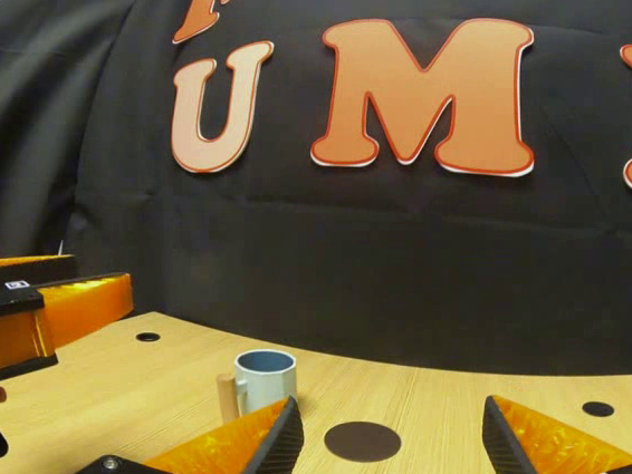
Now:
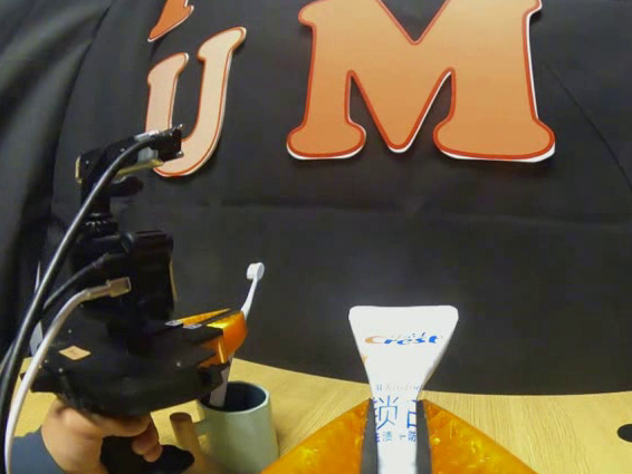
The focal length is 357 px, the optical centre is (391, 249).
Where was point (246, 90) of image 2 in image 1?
[271, 99]
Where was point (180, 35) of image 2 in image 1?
[206, 40]
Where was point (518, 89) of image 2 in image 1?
[506, 116]
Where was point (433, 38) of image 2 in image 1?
[439, 67]
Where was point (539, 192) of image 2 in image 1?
[519, 200]
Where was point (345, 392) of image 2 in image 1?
[349, 367]
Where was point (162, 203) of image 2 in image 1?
[187, 195]
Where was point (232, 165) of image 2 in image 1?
[258, 166]
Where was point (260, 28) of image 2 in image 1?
[286, 43]
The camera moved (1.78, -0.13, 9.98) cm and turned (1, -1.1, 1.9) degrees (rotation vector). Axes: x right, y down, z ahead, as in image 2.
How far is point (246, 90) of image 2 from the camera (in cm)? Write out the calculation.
Match in image 1: (271, 99)
Lens distortion: too large to triangulate
Estimated depth ≈ 48.7 cm
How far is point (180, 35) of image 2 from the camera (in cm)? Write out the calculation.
Match in image 1: (206, 40)
Lens distortion: too large to triangulate
Estimated depth ≈ 52.2 cm
